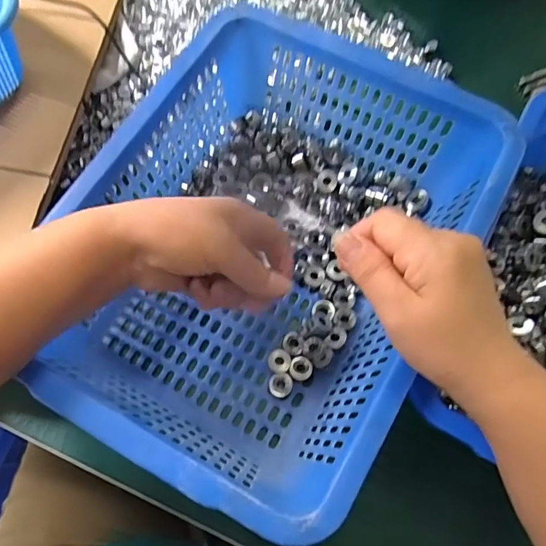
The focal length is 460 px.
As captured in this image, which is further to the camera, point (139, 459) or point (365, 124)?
point (365, 124)

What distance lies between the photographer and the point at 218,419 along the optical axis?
1.231 ft

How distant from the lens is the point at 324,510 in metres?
0.253

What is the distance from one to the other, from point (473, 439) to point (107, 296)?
0.247 metres

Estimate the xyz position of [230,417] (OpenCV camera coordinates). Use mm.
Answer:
(-37, 124, 377)

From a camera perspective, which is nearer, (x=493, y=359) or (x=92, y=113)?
(x=493, y=359)

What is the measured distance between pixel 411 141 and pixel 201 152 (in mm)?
188

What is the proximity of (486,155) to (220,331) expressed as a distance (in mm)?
258

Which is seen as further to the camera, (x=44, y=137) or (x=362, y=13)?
(x=362, y=13)

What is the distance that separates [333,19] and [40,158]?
35.6 centimetres

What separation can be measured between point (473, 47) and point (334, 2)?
16.6cm

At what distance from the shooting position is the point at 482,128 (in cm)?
38.0

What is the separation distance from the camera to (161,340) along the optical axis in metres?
0.401

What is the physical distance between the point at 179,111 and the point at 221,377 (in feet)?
0.751

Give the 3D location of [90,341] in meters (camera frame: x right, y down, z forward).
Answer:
(-0.161, 0.061, 0.385)

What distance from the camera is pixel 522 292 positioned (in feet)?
1.214

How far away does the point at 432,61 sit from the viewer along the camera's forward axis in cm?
54.7

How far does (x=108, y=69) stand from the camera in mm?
476

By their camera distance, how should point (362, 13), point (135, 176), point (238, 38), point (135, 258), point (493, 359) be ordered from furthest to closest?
point (362, 13)
point (238, 38)
point (135, 176)
point (135, 258)
point (493, 359)

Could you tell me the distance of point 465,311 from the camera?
247 mm

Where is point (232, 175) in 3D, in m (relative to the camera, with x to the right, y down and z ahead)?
(-0.039, -0.089, 0.434)

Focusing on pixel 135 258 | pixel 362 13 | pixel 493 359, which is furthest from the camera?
pixel 362 13

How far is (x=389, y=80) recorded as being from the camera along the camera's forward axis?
1.299 ft
